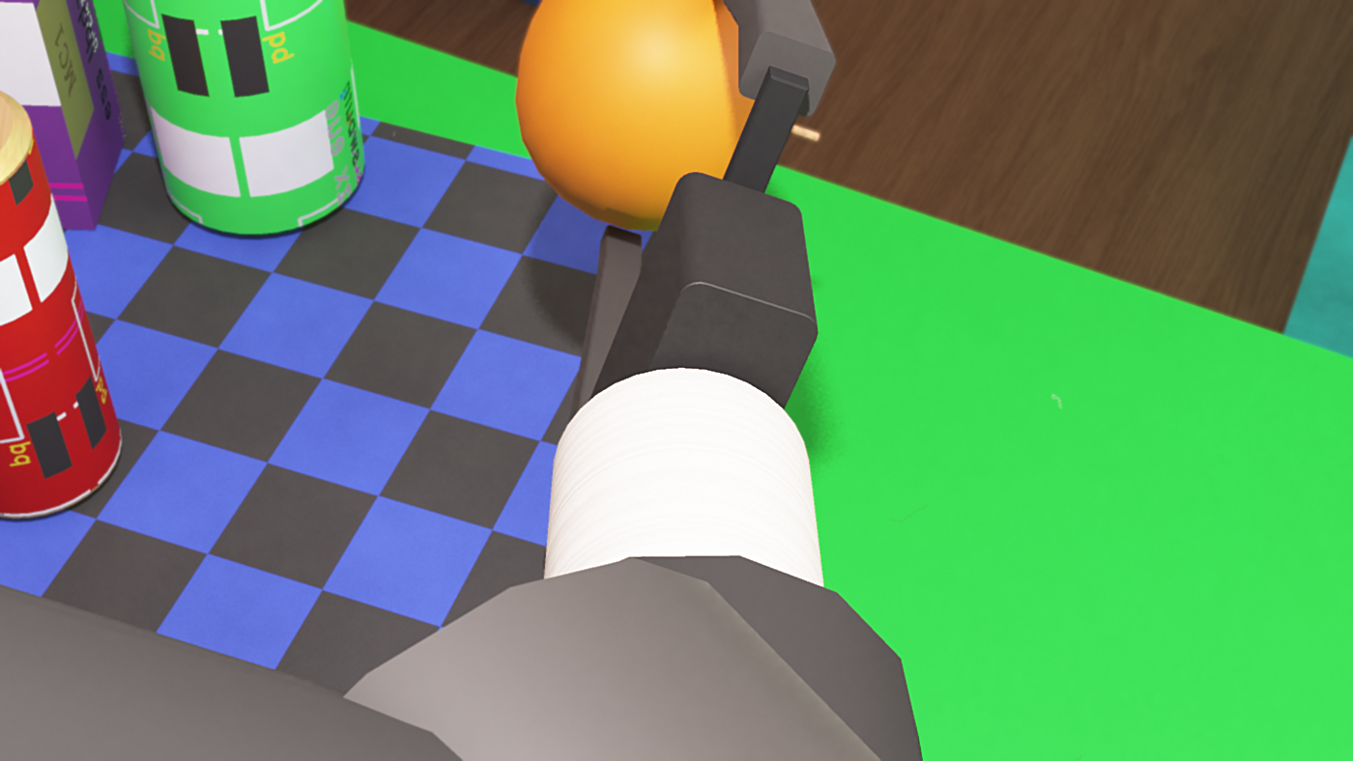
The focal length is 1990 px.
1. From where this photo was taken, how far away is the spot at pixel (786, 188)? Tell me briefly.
The spot at pixel (786, 188) lies at roughly 71.5cm from the camera.
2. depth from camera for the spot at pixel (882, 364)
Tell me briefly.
From where the picture was taken, the spot at pixel (882, 364) is about 65.7cm away.
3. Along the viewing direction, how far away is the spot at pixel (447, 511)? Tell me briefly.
From where the picture was taken, the spot at pixel (447, 511) is about 61.2cm away.
